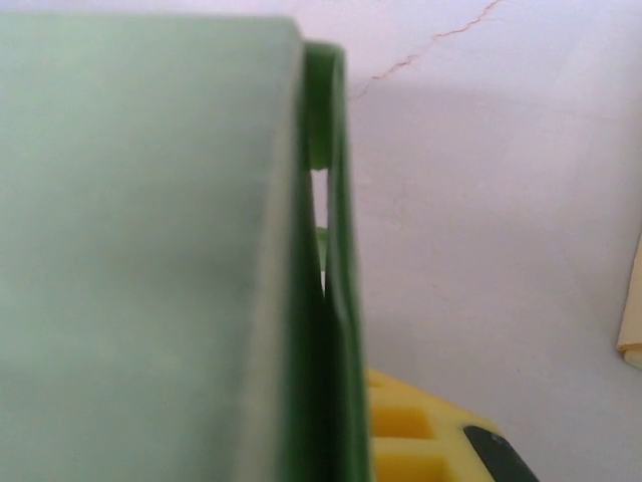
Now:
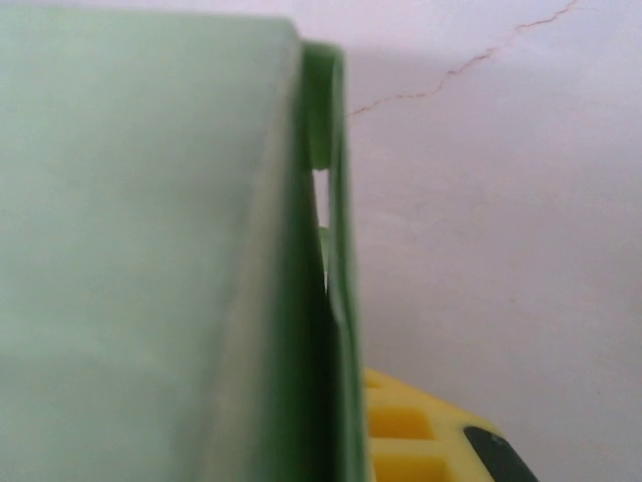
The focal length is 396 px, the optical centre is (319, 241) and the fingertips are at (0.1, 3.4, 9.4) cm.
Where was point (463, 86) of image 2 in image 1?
[387, 90]
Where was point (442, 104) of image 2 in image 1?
[367, 107]
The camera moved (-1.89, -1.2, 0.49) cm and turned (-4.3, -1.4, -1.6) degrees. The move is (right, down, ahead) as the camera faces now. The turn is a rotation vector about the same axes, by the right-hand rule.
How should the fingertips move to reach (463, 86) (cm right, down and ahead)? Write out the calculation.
In image 1: (387, 90)
Lens distortion: small
With the camera's turn undone = (387, 90) rotated by (4.3, 1.4, 1.6) degrees = (404, 56)
Disparity in x = 404 - 463 = -59 px
Pixels from centre = 404 - 319 = 85 px
Depth = (focal length · move right - pixels from centre · move ahead) / disparity = (396 · (-1.89) - 85 · 0.49) / (-59) = (-748.44 - 41.65) / (-59) = -790.09 / (-59) = 13.4 cm
Right of the camera = (x - centre x) · depth / focal length = (463 - 319) · 13.4 / 396 = 4.9 cm
Down from the camera = (y - centre y) · depth / focal length = (86 - 241) · 13.4 / 396 = -5.2 cm
From the fingertips = (right, down, depth) - fingertips = (4.9, -5.2, 13.4) - (0.1, 3.4, 9.4) = (4.8, -8.6, 4.0) cm
Would closing now pinch that exact spot? no
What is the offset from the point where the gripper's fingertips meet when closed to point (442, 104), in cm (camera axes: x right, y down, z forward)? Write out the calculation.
In image 1: (367, 107)
Lens distortion: small
With the camera's turn undone = (367, 107) rotated by (4.3, 1.4, 1.6) degrees = (383, 74)
Disparity in x = 383 - 442 = -59 px
Pixels from centre = 383 - 319 = 64 px
Depth = (focal length · move right - pixels from centre · move ahead) / disparity = (396 · (-1.89) - 64 · 0.49) / (-59) = (-748.44 - 31.36) / (-59) = -779.8 / (-59) = 13.2 cm
Right of the camera = (x - centre x) · depth / focal length = (442 - 319) · 13.2 / 396 = 4.1 cm
Down from the camera = (y - centre y) · depth / focal length = (104 - 241) · 13.2 / 396 = -4.6 cm
From the fingertips = (right, down, depth) - fingertips = (4.1, -4.6, 13.2) - (0.1, 3.4, 9.4) = (4.0, -8.0, 3.8) cm
Would closing now pinch that exact spot? no
